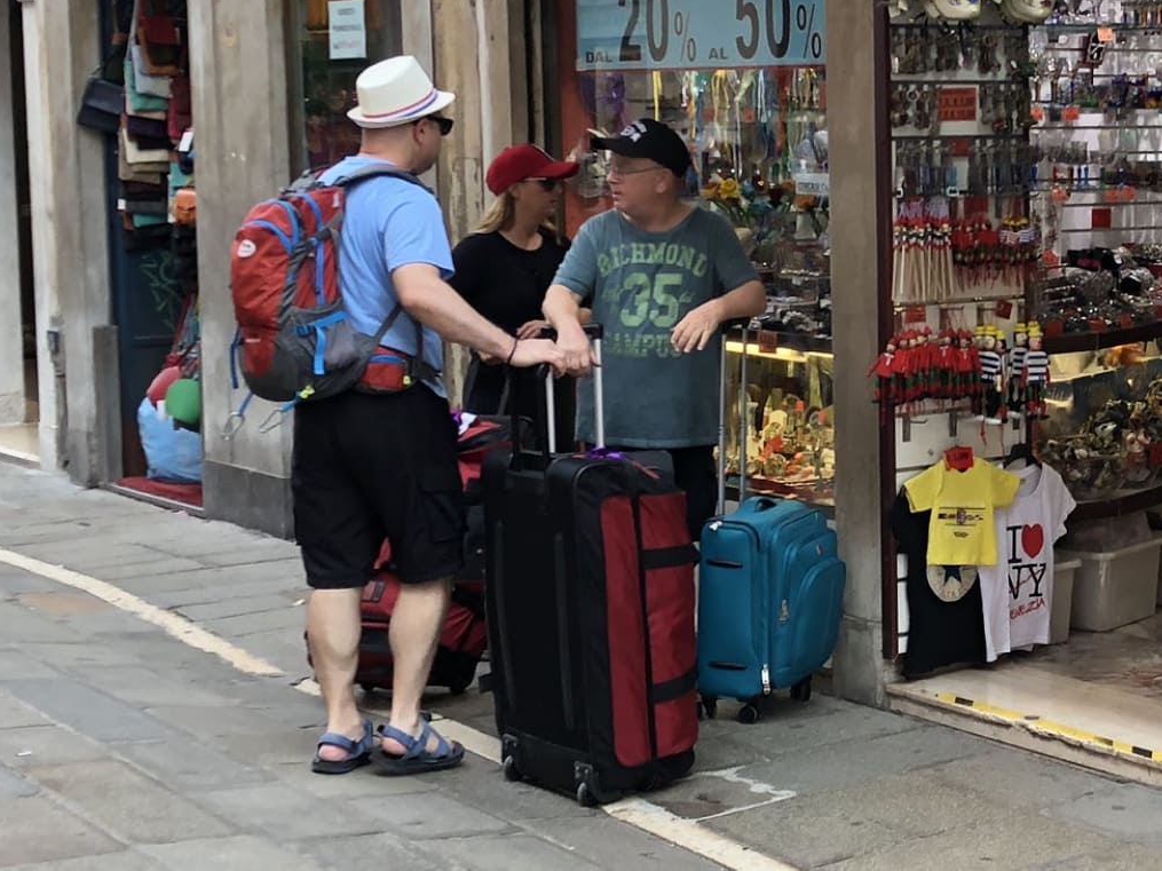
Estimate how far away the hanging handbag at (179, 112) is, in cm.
1131.2
